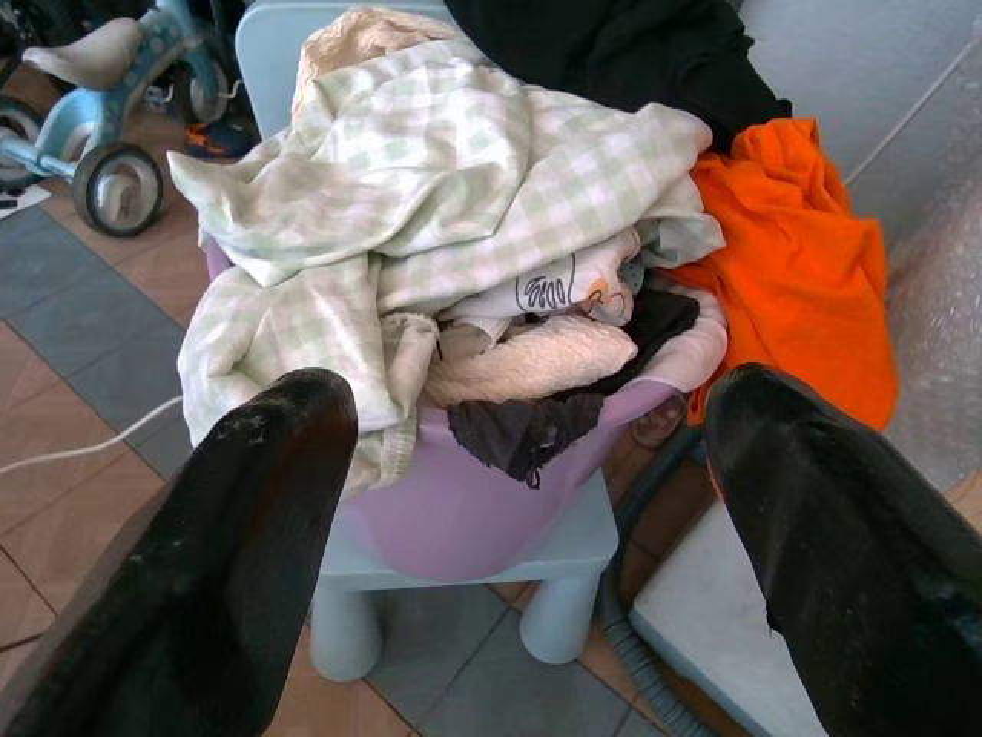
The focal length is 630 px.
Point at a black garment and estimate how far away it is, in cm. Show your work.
Location: (513, 436)
Edges: (525, 402), (531, 487)
Span in pixels = √((531 − 525)² + (487 − 402)²) = 85 px
Real span ≈ 4.2 cm
Distance from the camera = focal length × real span / span in pixels = 630 × 4.2 / 85 = 31.1 cm
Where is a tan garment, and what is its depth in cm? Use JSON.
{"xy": [362, 34], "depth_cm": 46.1}
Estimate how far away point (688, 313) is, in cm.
36.4
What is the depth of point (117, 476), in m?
0.909
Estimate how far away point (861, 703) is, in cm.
6.6
